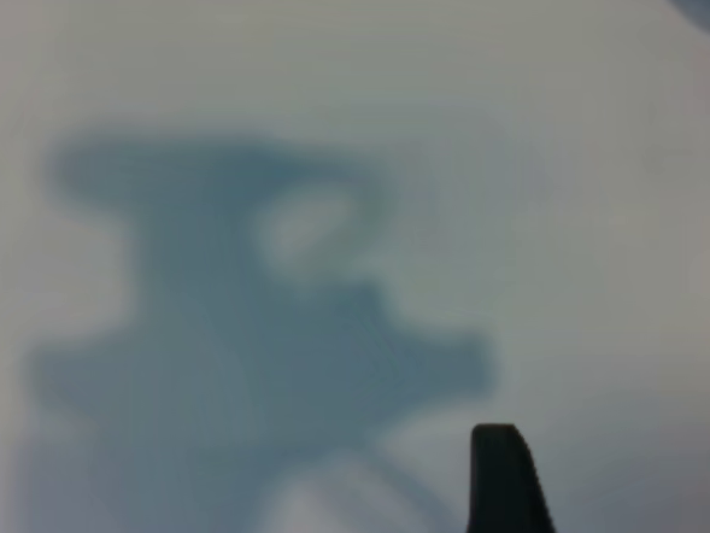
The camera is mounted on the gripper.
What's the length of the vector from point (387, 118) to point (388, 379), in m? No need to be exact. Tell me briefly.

As the crow flies, point (387, 118) to point (388, 379) is 0.10 meters.

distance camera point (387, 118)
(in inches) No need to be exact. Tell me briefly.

Looking through the camera, point (387, 118) is about 10 inches away.

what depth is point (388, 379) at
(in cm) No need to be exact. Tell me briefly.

The estimated depth of point (388, 379) from the camera is 23 centimeters.

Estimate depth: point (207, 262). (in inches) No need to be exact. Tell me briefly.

Looking through the camera, point (207, 262) is about 9 inches away.

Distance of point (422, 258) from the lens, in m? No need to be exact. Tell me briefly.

The camera sees point (422, 258) at a depth of 0.24 meters.

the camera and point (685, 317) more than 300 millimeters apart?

no

